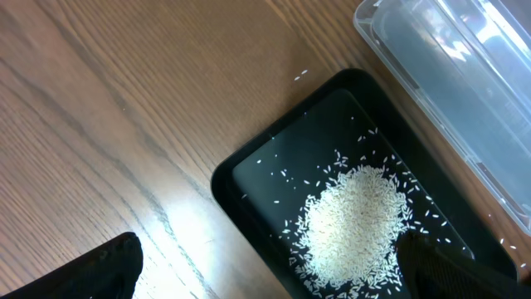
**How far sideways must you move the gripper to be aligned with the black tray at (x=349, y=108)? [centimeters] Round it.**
right: 9

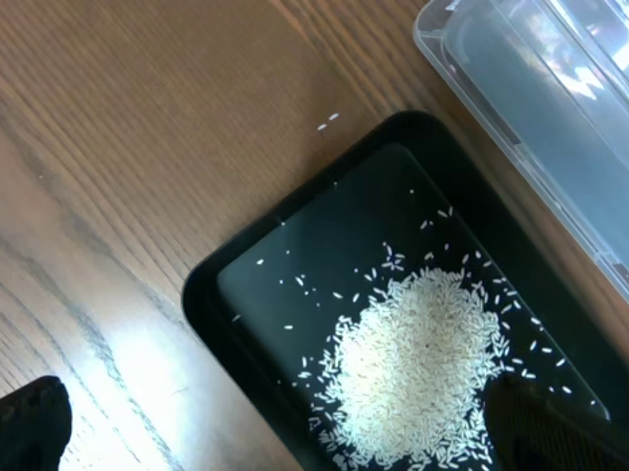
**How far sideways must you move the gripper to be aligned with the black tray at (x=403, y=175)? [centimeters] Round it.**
right: 9

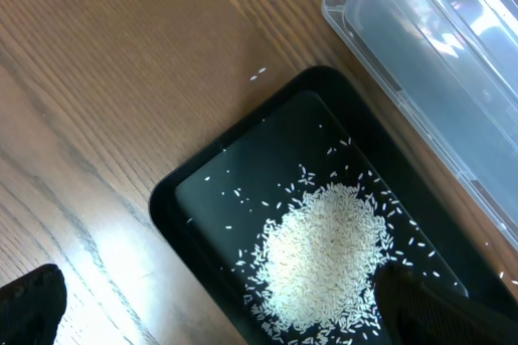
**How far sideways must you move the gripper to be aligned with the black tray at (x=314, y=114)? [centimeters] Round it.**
right: 9

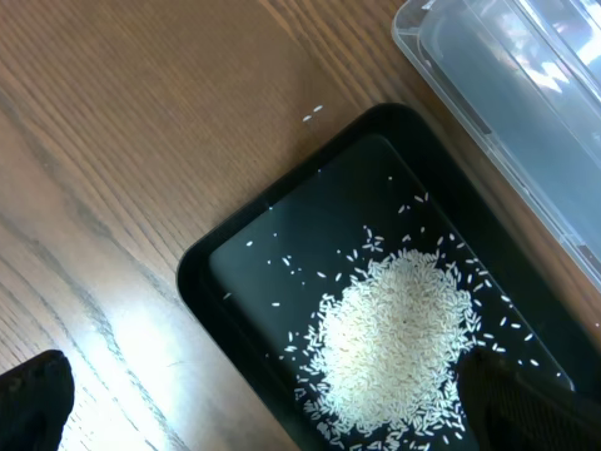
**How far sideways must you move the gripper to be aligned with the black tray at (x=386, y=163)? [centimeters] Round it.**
right: 9

